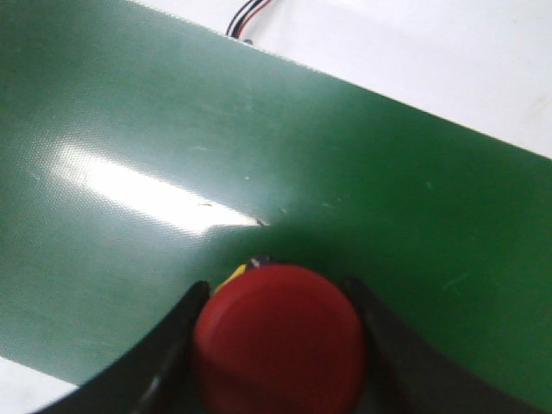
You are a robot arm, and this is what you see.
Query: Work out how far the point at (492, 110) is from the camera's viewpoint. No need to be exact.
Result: 0.25 m
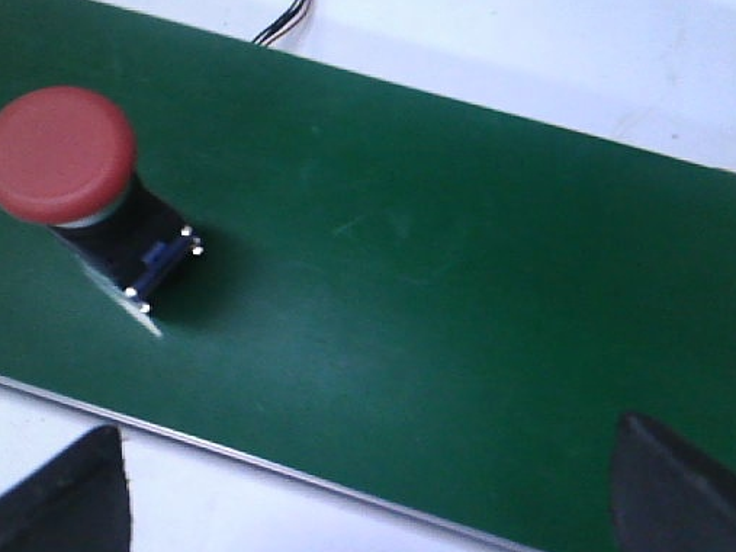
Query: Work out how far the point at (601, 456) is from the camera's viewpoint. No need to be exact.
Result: 0.23 m
